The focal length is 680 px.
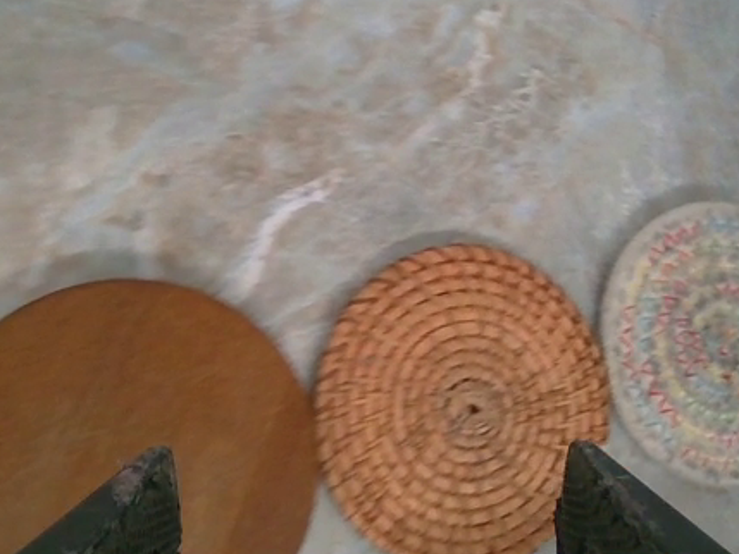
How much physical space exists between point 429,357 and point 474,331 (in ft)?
0.060

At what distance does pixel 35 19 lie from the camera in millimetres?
198

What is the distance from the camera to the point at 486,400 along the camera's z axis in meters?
0.229

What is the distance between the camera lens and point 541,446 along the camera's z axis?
0.766 feet

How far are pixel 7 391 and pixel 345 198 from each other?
114mm

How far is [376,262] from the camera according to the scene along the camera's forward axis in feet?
0.741

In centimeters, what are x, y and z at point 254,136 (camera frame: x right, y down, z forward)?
(-3.7, -4.5, 21.7)

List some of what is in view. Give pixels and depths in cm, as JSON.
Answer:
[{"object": "wooden coaster", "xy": [104, 444], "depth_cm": 18.5}, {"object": "orange woven coaster", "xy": [462, 406], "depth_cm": 22.6}]

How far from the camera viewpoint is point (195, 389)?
0.194 meters

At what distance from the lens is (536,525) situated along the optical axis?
23.1cm

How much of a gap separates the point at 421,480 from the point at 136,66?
15.9cm

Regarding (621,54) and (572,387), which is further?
(621,54)

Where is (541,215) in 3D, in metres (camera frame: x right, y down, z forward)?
(0.063, -0.022, 0.248)

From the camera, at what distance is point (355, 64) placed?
22.9 centimetres

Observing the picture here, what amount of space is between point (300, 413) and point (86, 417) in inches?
2.35

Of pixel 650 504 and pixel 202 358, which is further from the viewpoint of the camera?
pixel 202 358

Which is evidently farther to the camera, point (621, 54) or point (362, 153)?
point (621, 54)

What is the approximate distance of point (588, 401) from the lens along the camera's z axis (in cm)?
24.0
